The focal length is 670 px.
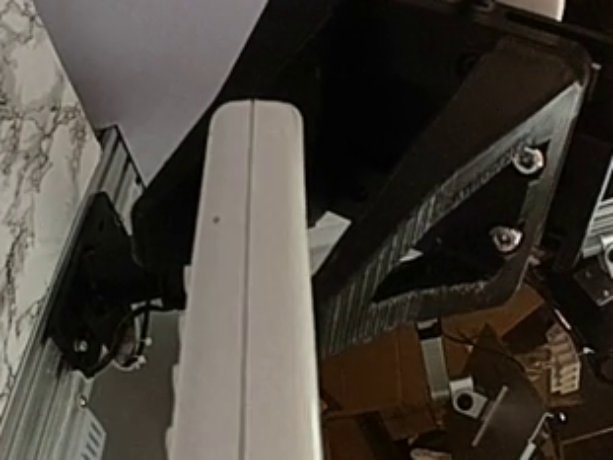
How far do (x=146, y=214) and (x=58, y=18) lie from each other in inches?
23.69

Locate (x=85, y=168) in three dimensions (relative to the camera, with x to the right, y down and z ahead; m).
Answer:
(-0.222, -0.060, 0.644)

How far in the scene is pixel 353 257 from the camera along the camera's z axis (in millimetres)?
114

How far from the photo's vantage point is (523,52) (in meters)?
0.137

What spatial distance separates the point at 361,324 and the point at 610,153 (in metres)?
0.082

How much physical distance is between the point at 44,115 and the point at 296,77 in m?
0.491

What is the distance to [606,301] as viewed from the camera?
0.828 metres

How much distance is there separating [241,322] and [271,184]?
1.09 inches

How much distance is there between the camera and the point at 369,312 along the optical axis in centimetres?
12.5

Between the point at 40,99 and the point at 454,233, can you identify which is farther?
the point at 40,99

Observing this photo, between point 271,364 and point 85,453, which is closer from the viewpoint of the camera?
point 271,364

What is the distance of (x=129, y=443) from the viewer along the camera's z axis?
0.587 meters

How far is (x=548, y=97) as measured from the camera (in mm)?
130

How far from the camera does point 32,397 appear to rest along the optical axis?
45.4 cm

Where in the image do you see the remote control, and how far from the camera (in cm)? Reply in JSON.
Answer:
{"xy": [239, 366], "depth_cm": 7.5}

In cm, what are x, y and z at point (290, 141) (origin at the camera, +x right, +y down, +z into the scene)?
(-0.3, -1.5, 11.1)

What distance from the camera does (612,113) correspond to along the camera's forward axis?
5.96 inches

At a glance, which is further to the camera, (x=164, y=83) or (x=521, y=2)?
(x=164, y=83)
